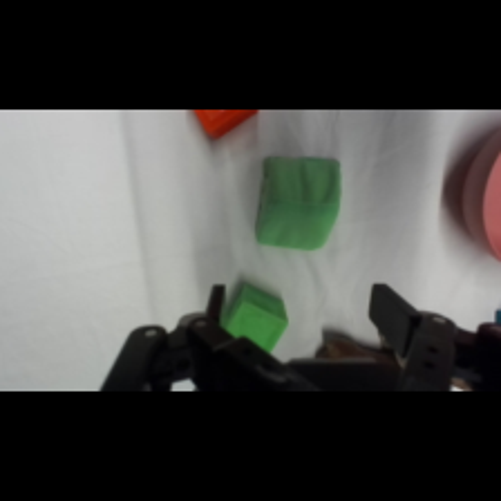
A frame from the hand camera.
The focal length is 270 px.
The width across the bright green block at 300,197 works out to 8 centimeters.
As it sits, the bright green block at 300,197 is 4 centimeters tall.
